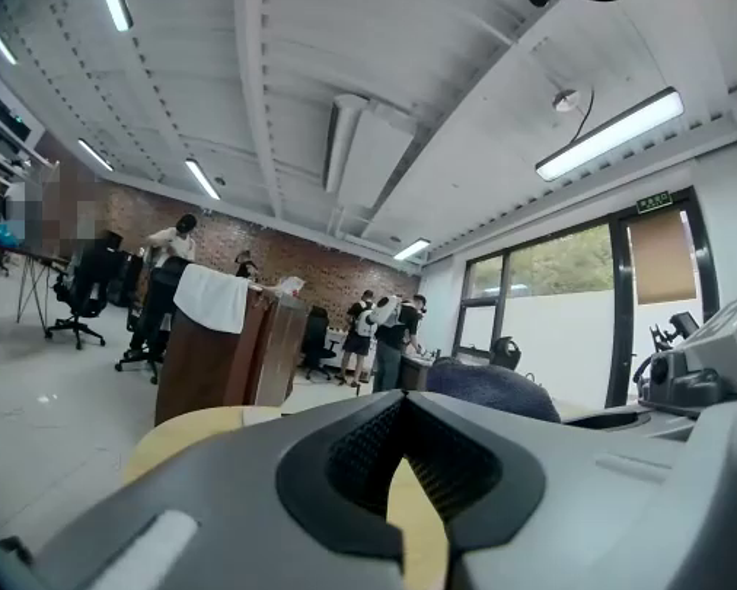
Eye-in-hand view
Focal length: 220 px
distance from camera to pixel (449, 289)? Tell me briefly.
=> Pixel (449, 289) is at a depth of 393 cm.
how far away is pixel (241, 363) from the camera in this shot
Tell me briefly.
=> Pixel (241, 363) is at a depth of 99 cm.
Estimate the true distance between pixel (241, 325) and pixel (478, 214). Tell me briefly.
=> Pixel (241, 325) and pixel (478, 214) are 324 cm apart.
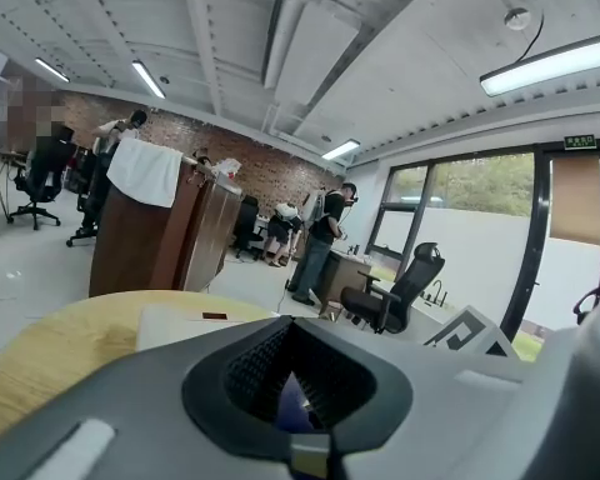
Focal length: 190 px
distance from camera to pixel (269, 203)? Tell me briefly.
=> Pixel (269, 203) is at a depth of 415 cm.
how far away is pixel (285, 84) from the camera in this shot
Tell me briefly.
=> Pixel (285, 84) is at a depth of 197 cm.
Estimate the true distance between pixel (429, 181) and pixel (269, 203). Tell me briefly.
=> Pixel (429, 181) and pixel (269, 203) are 316 cm apart.
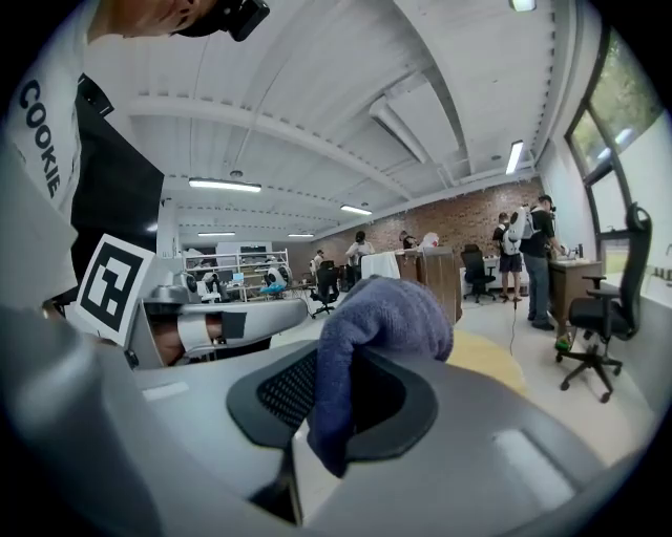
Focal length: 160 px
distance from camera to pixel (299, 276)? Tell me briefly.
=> Pixel (299, 276) is at a depth of 565 cm.
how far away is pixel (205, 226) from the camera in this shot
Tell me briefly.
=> Pixel (205, 226) is at a depth of 429 cm.
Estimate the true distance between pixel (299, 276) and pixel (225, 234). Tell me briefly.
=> Pixel (299, 276) and pixel (225, 234) are 298 cm apart.
